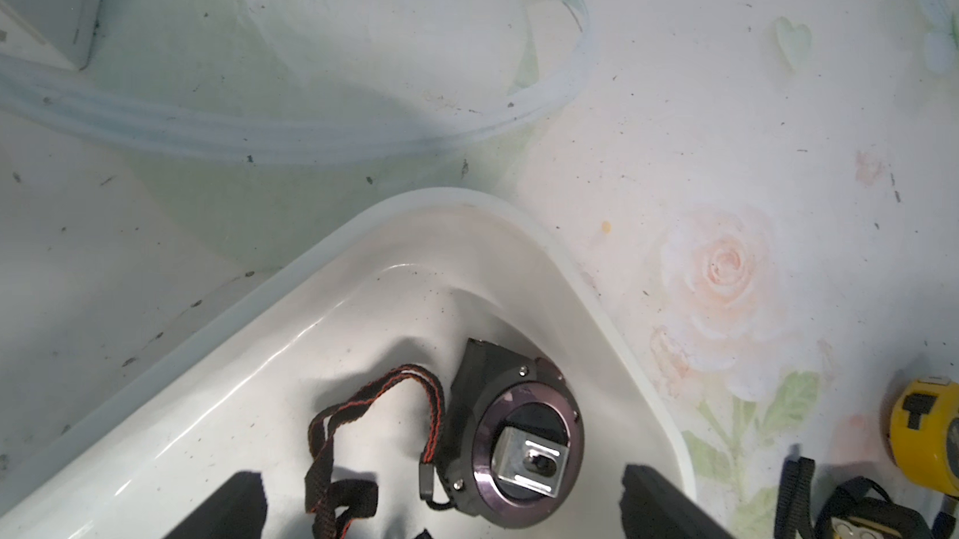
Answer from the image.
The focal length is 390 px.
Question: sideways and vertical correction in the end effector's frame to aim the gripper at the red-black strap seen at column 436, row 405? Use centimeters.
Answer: 0.2 left, 3.6 down

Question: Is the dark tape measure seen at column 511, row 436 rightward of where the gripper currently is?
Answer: Yes.

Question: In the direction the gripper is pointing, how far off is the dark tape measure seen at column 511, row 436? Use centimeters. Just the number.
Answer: 4.2

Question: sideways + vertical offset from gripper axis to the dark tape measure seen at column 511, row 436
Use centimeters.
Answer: 2.7 right, 3.9 down

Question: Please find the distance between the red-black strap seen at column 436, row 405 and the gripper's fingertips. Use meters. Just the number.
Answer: 0.065

